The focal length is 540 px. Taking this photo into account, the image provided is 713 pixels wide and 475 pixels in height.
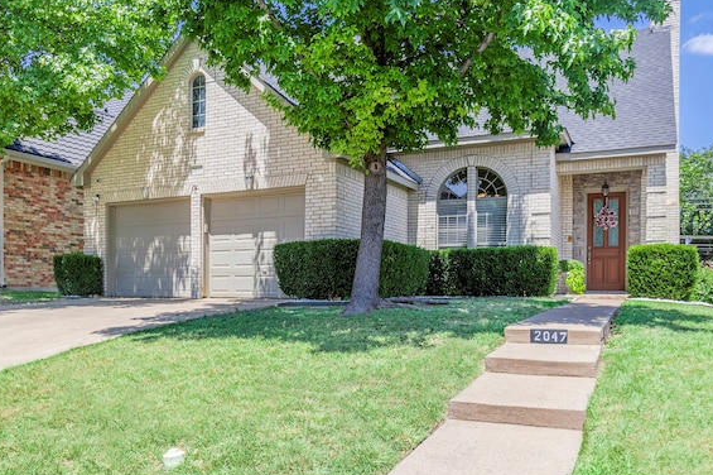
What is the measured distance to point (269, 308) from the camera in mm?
8646

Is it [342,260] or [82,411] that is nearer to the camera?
[82,411]

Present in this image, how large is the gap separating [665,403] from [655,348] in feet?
5.60

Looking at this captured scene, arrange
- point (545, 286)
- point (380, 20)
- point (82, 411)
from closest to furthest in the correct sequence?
point (82, 411), point (380, 20), point (545, 286)

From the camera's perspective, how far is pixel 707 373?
14.7ft

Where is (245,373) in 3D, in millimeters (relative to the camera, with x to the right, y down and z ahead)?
(-975, 1189, 4681)

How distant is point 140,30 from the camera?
38.3 ft

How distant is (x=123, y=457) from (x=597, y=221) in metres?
13.8

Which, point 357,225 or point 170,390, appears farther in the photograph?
point 357,225

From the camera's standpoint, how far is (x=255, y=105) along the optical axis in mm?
11430

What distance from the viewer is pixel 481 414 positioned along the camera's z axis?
149 inches

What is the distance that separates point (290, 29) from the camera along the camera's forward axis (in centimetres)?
780

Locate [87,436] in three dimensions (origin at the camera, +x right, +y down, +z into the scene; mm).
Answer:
(-1746, 1290, 3449)

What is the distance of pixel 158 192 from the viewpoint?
1237cm

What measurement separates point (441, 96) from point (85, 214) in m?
10.1

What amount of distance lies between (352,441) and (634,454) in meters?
1.61

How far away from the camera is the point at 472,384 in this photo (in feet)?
14.2

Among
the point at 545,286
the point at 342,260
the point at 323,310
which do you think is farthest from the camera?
the point at 545,286

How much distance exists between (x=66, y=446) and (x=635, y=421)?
11.9 ft

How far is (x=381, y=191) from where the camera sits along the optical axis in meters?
8.06

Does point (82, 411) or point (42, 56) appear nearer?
point (82, 411)

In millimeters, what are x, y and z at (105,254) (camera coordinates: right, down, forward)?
(-6208, 420, 13106)

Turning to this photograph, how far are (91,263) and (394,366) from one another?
1064 cm
